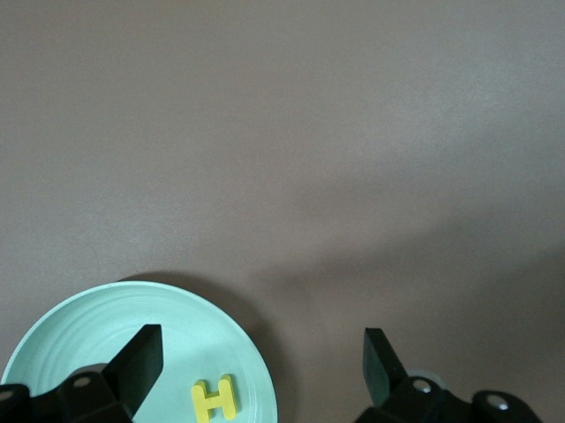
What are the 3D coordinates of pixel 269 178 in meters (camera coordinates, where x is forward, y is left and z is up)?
(0.268, 0.012, 0.029)

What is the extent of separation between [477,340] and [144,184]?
0.956 ft

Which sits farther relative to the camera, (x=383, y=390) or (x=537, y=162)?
(x=537, y=162)

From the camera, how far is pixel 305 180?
26.8cm

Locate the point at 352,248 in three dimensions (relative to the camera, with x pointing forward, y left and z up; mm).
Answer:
(269, -53, -26)

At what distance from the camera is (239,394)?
263mm

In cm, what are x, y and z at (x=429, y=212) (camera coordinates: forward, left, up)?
(26.9, -11.4, 0.2)

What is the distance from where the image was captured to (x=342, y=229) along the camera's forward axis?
0.27 m

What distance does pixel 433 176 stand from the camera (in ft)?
0.88

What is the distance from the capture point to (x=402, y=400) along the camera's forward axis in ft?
0.32

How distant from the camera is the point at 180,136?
26.6cm

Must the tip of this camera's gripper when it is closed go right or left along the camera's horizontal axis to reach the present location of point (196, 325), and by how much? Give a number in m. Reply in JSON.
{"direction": "left", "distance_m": 0.058}

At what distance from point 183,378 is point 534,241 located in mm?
298

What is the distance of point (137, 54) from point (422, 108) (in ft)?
0.75

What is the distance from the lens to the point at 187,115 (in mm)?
266

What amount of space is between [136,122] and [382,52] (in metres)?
0.20

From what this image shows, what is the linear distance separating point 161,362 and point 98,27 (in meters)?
0.26

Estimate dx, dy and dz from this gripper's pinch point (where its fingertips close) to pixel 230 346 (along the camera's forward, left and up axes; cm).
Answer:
(9.8, 3.1, -3.9)

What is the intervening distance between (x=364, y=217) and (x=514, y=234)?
0.399ft

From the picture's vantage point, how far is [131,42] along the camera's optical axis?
26.5 centimetres

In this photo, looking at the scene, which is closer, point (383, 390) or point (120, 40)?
point (383, 390)

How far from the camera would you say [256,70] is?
0.27 metres

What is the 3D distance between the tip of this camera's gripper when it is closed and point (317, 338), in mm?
117

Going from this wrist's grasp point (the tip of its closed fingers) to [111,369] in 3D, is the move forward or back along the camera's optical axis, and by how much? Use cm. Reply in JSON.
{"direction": "back", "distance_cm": 4.9}

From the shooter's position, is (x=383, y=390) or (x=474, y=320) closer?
(x=383, y=390)
